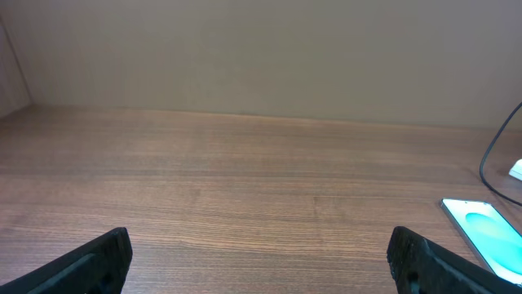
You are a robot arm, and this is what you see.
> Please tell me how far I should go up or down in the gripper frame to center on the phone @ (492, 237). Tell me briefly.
Move the gripper 17.2 centimetres down.
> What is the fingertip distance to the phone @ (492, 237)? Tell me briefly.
Roughly 37.9 centimetres.
